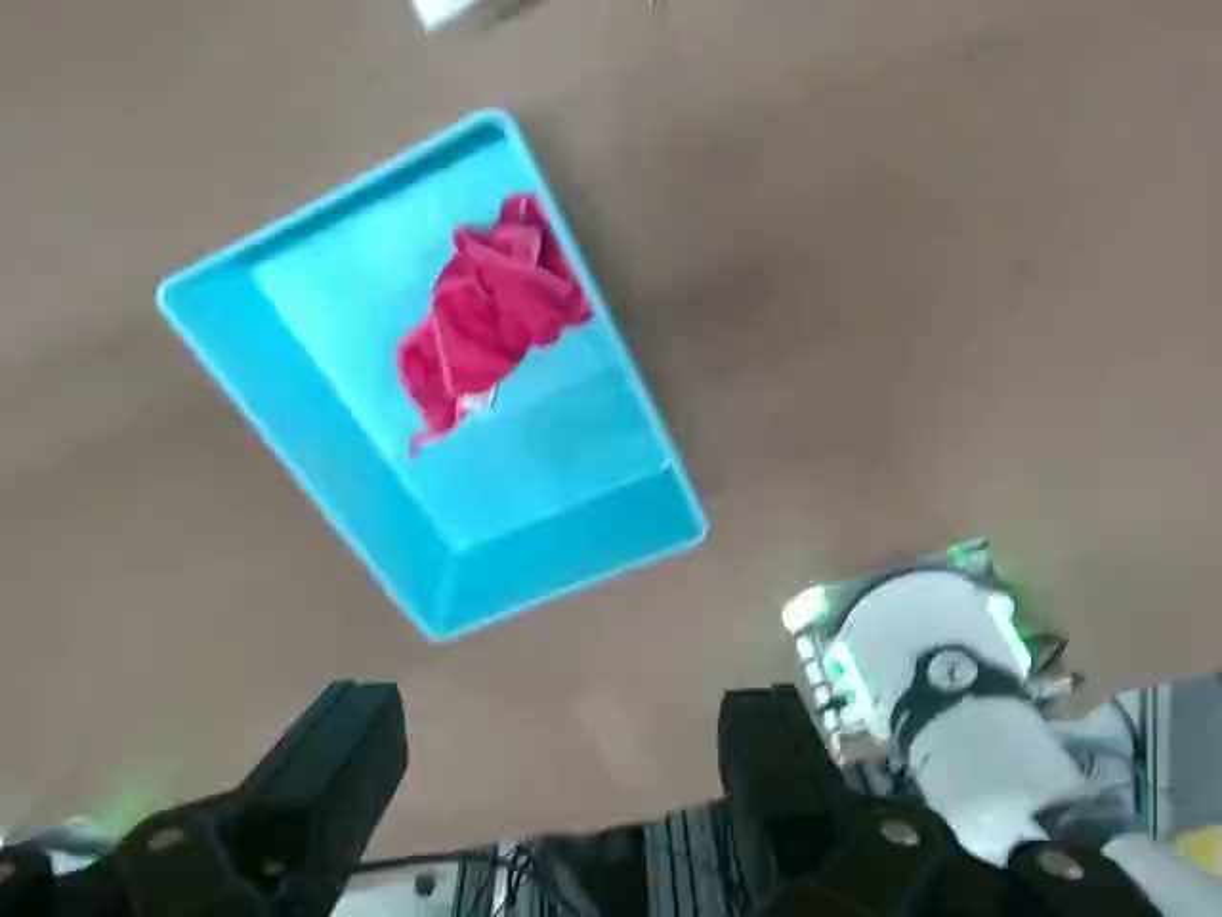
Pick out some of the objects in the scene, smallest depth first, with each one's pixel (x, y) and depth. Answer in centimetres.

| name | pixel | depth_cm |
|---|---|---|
| red cloth | [506, 289] | 50.9 |
| blue plastic tray | [573, 478] | 63.6 |

